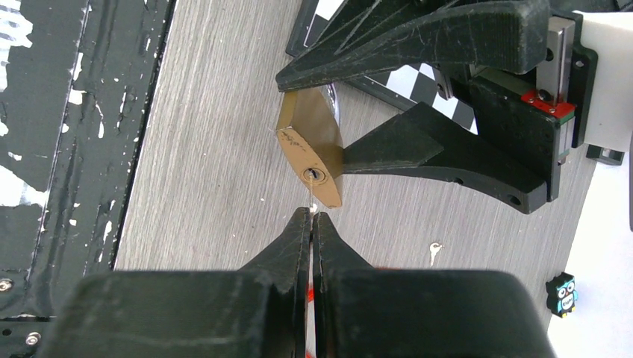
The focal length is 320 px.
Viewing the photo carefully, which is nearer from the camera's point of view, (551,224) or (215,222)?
(215,222)

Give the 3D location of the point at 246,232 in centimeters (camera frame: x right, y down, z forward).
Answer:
(-7.9, 5.8, 35.7)

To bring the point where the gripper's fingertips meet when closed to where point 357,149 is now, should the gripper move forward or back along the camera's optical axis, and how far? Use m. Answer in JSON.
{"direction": "forward", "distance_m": 0.068}

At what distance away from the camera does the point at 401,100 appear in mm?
384

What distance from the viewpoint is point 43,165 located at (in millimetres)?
280

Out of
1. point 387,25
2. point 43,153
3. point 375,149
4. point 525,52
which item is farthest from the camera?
point 43,153

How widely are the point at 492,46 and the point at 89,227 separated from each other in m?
0.347

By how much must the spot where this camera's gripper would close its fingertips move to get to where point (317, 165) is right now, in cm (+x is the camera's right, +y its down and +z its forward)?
(0.3, -2.5, 2.1)

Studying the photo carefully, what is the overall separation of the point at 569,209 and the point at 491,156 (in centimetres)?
52.6

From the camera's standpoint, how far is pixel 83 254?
302mm

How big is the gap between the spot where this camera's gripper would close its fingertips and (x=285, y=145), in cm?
3.9

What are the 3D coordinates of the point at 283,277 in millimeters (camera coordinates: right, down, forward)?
(-8, 22, 73)

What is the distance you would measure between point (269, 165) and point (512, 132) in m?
0.251

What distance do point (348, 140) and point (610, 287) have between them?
0.533m

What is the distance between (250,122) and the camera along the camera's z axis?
343mm

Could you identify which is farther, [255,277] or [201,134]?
[201,134]

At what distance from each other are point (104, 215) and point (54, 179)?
0.051 meters

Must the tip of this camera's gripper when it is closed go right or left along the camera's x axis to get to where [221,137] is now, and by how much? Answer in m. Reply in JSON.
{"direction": "left", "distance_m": 0.098}

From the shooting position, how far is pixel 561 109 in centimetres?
12.8

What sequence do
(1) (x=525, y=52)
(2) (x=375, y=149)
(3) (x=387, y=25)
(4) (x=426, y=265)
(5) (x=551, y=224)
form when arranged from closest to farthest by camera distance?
(1) (x=525, y=52) < (3) (x=387, y=25) < (2) (x=375, y=149) < (4) (x=426, y=265) < (5) (x=551, y=224)

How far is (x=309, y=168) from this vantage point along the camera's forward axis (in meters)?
0.172

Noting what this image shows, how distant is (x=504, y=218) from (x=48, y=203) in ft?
1.903

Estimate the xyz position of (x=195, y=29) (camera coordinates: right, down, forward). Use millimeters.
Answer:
(-119, -147, 312)

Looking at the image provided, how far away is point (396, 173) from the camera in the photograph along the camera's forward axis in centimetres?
20.2

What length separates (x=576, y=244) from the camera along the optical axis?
582mm

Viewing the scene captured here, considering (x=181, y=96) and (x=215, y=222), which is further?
(x=215, y=222)

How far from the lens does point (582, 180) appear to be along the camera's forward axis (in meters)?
0.565
